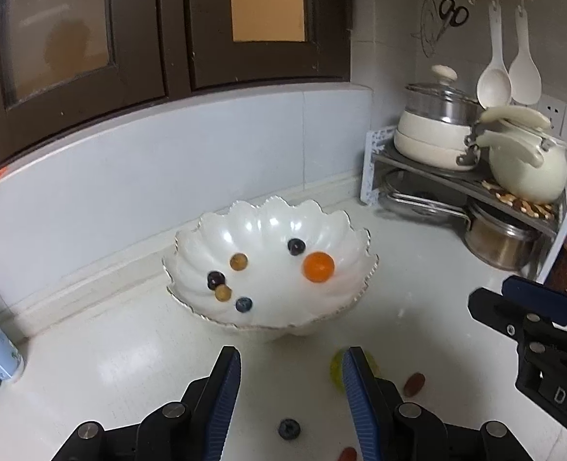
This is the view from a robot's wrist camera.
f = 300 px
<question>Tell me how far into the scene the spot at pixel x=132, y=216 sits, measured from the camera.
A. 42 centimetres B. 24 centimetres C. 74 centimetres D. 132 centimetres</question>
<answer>A</answer>
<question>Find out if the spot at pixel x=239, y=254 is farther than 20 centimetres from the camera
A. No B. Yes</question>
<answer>B</answer>
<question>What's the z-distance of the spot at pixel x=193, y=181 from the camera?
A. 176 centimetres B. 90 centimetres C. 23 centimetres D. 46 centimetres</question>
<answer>D</answer>
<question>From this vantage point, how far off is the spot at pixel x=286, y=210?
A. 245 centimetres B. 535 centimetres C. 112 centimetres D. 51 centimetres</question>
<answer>D</answer>
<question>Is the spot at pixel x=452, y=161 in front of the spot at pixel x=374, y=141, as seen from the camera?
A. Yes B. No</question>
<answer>A</answer>
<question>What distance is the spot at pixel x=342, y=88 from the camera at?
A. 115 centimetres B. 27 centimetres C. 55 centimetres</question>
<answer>C</answer>
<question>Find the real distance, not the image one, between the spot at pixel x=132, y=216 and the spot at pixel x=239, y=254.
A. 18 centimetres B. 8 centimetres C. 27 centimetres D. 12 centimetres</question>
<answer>A</answer>
